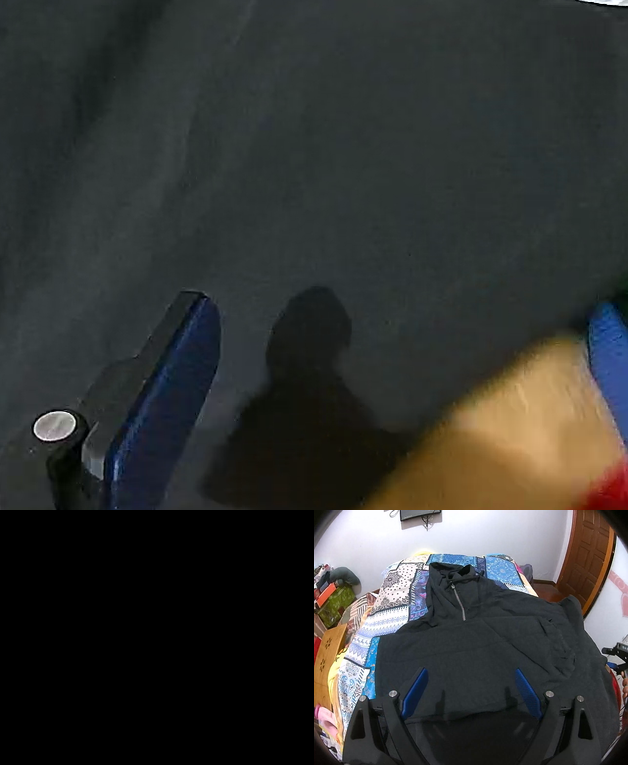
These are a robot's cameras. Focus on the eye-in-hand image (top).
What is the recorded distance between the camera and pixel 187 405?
103mm

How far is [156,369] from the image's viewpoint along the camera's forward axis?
94 millimetres

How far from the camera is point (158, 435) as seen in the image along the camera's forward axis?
9.0cm

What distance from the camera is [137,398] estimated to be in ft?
0.288

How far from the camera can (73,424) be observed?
82 mm

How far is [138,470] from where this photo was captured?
0.083 m

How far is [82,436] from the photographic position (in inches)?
3.16
